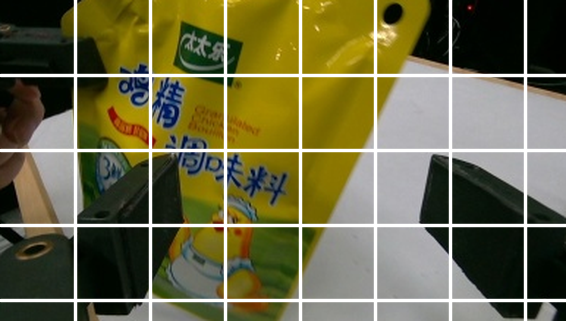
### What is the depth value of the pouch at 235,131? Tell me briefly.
Approximately 14.3cm.

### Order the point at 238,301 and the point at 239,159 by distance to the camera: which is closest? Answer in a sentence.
It's the point at 239,159.

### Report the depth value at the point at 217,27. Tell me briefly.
Somewhere near 13.1cm.

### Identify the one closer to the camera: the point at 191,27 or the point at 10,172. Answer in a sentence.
The point at 191,27 is the nearer one.

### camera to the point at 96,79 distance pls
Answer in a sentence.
It's about 15.1cm away.

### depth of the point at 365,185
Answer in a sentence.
It's 29.7cm away.

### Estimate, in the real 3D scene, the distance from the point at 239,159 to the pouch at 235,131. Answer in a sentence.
The distance is about 1.3cm.

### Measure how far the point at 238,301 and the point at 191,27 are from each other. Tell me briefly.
~14.0cm

